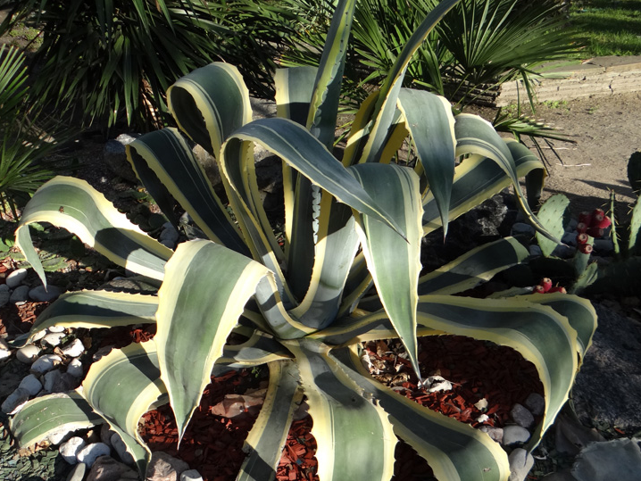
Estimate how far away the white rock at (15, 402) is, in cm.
184.9
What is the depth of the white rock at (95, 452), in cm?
169.4
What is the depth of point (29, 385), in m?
1.913
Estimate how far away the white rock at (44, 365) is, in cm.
199.2
